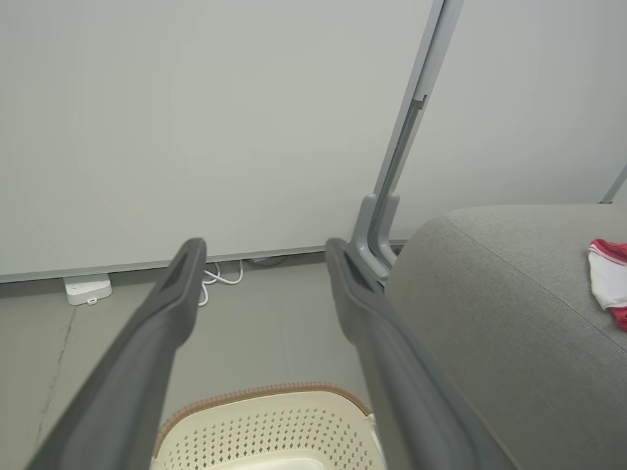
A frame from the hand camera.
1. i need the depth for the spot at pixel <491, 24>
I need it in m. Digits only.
0.742
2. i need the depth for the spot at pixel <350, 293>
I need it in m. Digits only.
0.079
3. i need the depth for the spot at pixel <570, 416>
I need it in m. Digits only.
0.398
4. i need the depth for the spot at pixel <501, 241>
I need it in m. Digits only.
0.535
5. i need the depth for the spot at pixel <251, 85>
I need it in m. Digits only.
0.602
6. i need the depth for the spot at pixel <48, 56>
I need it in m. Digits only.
0.440
